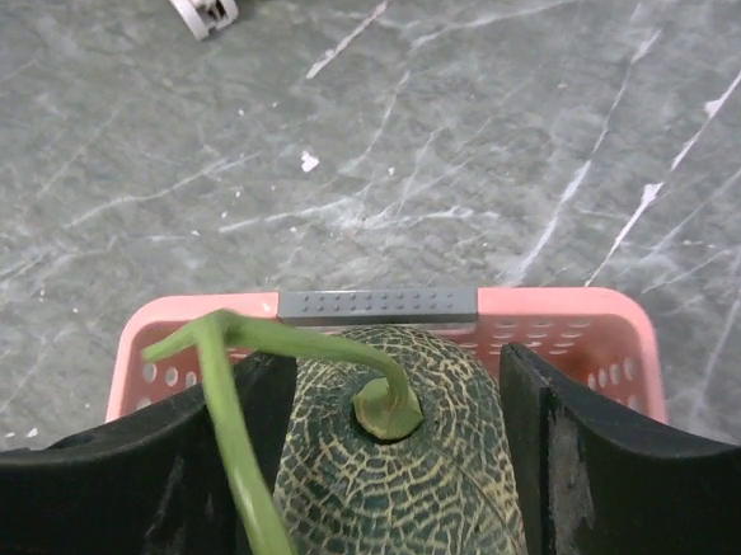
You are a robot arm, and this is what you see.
Laterally, the green stem lies away from the gripper tips by 0.2 inches left.
The off-center distance of the netted melon from the gripper centerline is 0.1 inches right.
